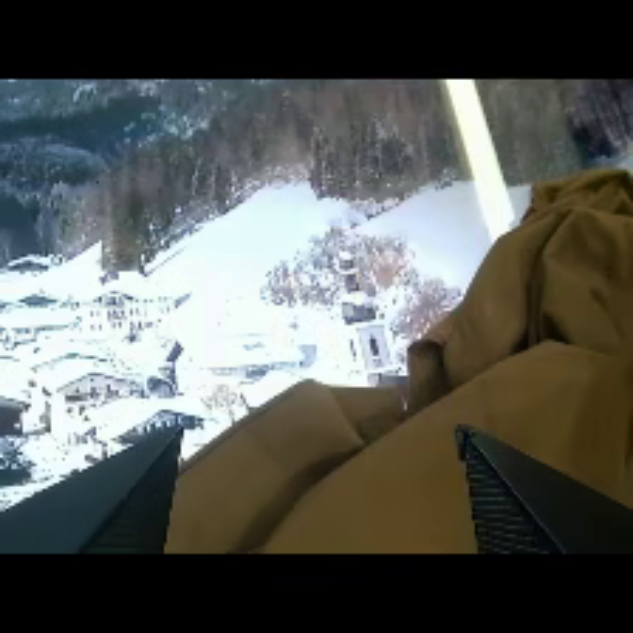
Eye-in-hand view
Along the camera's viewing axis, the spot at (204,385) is 41.1 centimetres out.
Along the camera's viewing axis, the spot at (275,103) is 51.2 centimetres out.
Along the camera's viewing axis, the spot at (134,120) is 46.1 centimetres out.
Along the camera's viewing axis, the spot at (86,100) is 45.5 centimetres out.
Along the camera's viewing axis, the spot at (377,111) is 54.5 centimetres out.
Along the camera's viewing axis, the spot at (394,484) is 39.1 centimetres out.
